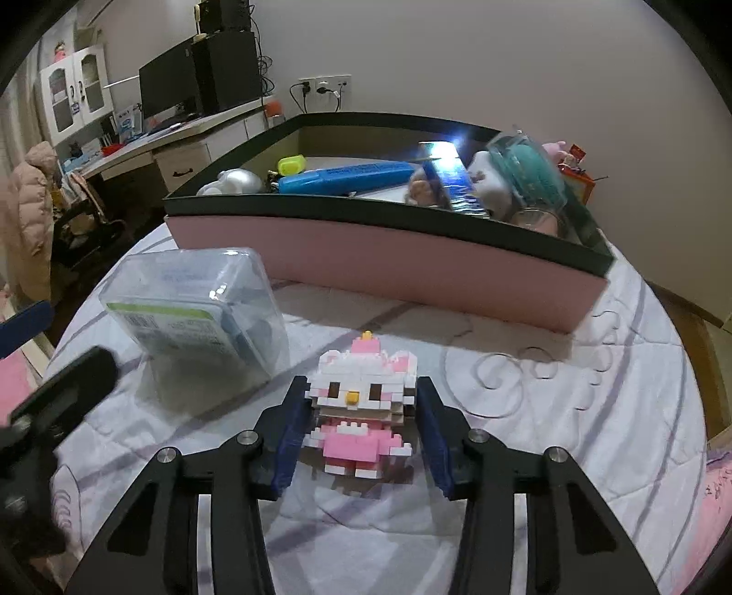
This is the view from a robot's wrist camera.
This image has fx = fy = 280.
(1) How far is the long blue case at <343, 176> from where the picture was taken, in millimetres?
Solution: I'd say 179 mm.
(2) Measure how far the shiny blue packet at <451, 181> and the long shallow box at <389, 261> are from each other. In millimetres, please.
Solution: Approximately 59 mm.
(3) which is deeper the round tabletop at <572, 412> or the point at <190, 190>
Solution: That would be the point at <190, 190>.
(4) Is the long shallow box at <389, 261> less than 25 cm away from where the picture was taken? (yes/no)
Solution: Yes
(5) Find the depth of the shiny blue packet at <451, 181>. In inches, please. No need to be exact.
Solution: About 5 in.
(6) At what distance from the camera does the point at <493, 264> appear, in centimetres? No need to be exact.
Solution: Somewhere near 12 cm.
